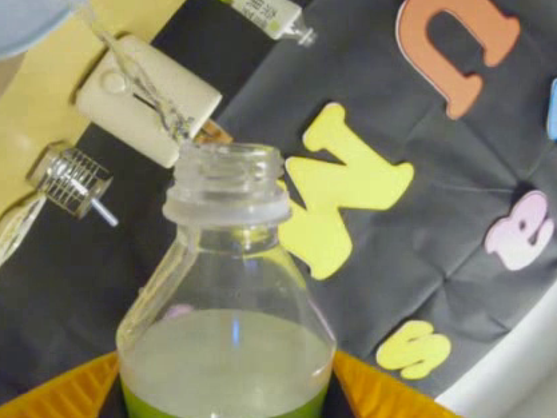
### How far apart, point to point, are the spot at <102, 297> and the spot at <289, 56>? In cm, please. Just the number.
71.0

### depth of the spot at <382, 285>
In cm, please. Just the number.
97.9

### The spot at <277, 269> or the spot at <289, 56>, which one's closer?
spot at <277, 269>

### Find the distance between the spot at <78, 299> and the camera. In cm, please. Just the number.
88.9

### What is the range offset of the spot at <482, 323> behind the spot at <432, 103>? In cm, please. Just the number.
29.9

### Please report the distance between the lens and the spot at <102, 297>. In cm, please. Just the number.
89.9

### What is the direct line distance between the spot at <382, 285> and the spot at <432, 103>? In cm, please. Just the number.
48.0

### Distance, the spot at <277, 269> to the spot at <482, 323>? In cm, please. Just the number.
125.4

